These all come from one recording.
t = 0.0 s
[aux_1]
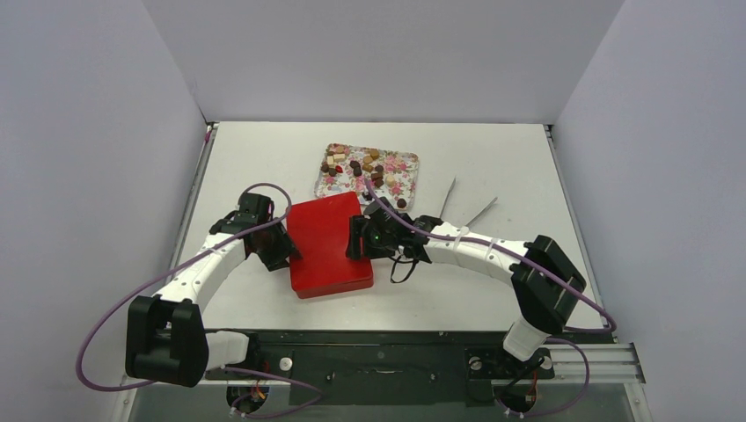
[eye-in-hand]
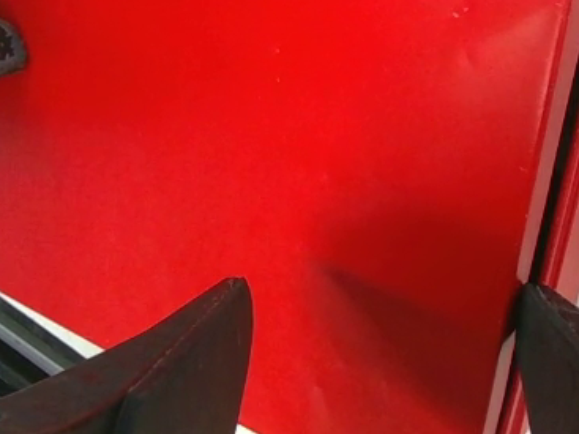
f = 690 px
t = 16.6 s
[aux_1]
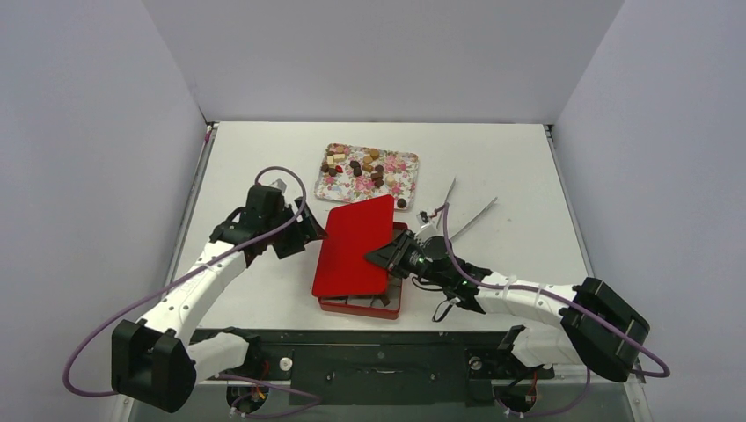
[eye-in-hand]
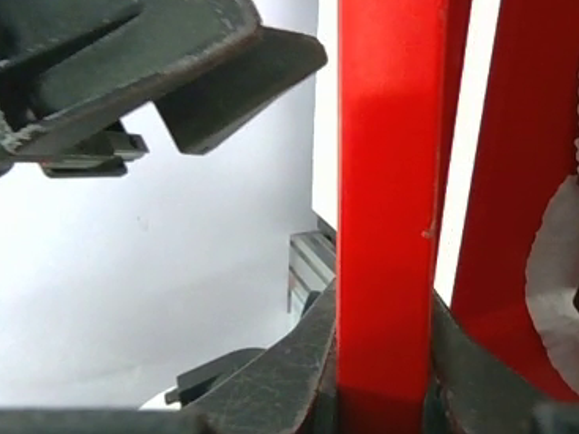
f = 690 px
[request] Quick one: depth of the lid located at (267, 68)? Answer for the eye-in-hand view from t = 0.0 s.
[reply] approximately 6.5 inches
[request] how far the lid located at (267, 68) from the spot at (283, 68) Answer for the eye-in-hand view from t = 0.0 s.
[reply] approximately 0.2 inches
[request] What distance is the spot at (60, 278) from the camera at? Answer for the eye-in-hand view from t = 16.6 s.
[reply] approximately 27.6 inches
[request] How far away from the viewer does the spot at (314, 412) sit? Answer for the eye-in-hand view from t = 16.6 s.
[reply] approximately 3.2 inches
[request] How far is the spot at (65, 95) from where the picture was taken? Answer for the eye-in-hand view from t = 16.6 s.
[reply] approximately 9.0 inches
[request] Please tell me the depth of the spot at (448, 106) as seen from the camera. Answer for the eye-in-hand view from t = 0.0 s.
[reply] approximately 5.3 inches
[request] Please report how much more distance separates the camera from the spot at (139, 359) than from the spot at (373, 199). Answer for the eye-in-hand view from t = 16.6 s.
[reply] approximately 26.1 inches
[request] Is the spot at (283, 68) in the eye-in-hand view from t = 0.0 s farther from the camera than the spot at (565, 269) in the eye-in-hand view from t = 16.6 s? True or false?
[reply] false
